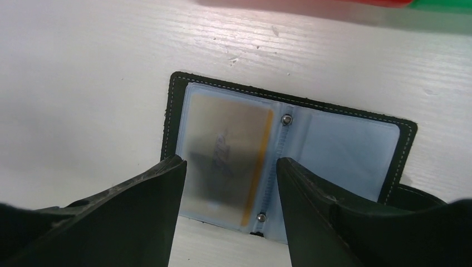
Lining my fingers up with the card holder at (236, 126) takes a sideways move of 4 mm right.
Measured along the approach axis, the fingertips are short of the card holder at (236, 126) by 23 mm.
